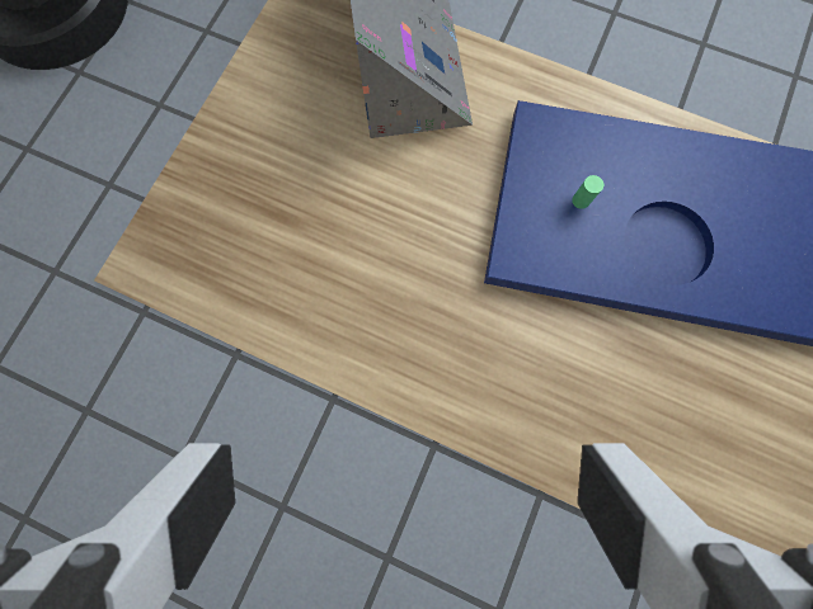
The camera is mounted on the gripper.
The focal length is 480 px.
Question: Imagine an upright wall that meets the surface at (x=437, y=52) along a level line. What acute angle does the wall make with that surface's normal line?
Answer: About 51 degrees.

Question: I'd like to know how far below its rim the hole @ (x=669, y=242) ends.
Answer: About 0.7 centimeters.

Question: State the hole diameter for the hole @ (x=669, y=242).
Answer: About 4.4 centimeters.

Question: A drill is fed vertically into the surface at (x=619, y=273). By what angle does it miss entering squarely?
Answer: About 0 degrees.

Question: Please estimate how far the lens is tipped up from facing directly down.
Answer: About 13 degrees.

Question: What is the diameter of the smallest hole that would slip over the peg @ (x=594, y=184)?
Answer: About 0.9 centimeters.

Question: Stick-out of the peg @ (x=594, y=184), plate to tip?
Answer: About 1.8 centimeters.

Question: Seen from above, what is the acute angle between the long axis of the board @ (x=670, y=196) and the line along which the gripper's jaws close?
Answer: About 12 degrees.

